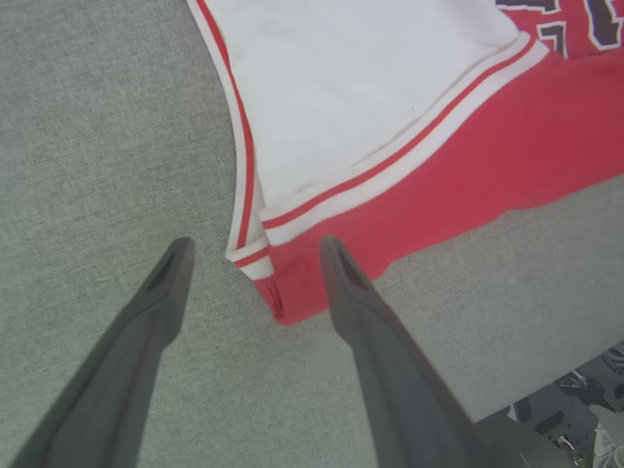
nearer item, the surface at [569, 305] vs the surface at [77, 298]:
The surface at [77, 298]
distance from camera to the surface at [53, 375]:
5.1 inches
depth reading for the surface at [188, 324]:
5.7 inches
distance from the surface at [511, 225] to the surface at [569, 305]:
3.1 inches
